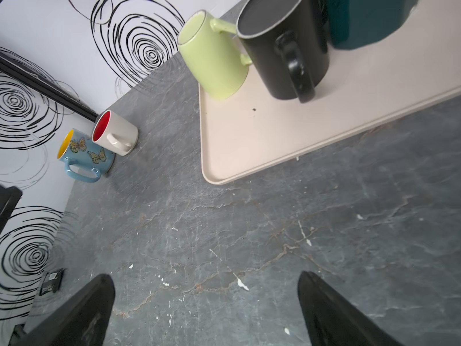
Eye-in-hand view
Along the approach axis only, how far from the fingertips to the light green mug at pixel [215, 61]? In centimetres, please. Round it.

approx. 26 cm

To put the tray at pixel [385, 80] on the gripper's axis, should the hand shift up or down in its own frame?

up

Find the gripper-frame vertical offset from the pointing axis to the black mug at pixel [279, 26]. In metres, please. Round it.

up 0.12 m

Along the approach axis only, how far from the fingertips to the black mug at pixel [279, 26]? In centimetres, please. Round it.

approx. 16 cm

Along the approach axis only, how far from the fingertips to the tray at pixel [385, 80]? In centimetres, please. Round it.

approx. 15 cm

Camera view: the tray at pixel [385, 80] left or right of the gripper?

right

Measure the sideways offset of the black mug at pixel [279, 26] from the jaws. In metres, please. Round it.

right 0.07 m

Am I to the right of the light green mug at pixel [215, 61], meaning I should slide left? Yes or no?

no

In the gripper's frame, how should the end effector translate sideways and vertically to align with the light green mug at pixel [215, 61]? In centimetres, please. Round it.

right 1 cm and up 10 cm

